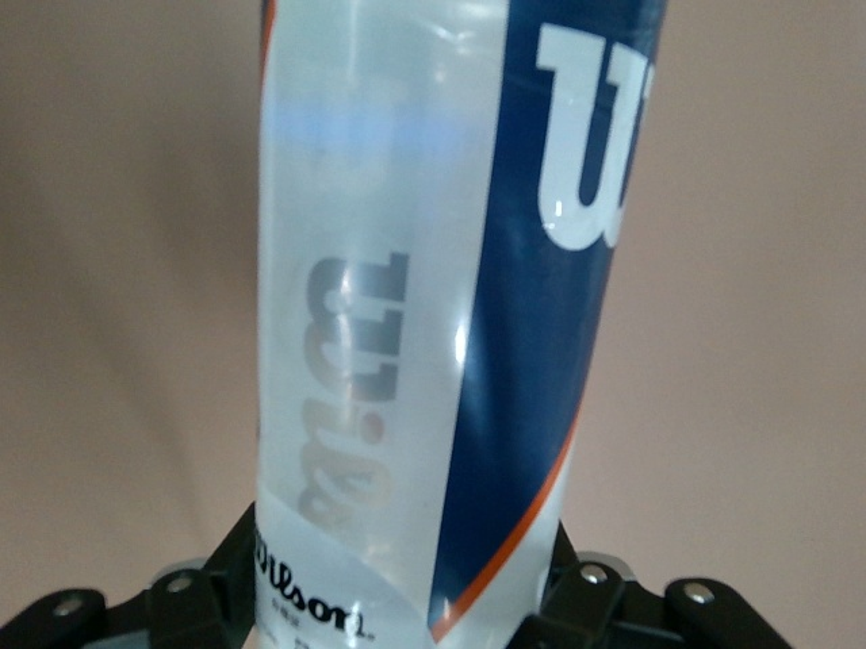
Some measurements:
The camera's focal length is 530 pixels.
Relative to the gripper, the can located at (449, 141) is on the right.
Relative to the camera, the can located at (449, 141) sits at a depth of 8 centimeters.
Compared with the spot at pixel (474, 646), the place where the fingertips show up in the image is higher.
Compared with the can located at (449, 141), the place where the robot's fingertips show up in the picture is lower.
